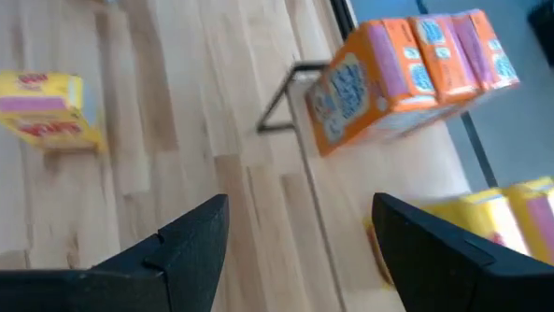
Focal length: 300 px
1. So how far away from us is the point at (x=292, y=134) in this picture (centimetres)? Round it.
The distance from the camera to the point at (x=292, y=134) is 48 centimetres.
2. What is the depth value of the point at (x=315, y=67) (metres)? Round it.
The point at (x=315, y=67) sits 0.30 metres from the camera.
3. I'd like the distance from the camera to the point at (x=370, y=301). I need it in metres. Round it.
Seen from the camera, the point at (x=370, y=301) lies at a depth of 0.29 metres.
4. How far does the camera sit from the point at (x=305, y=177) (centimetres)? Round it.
Seen from the camera, the point at (x=305, y=177) lies at a depth of 47 centimetres.
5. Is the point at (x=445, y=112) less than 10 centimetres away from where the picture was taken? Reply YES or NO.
NO
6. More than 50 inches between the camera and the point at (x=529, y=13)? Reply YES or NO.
YES
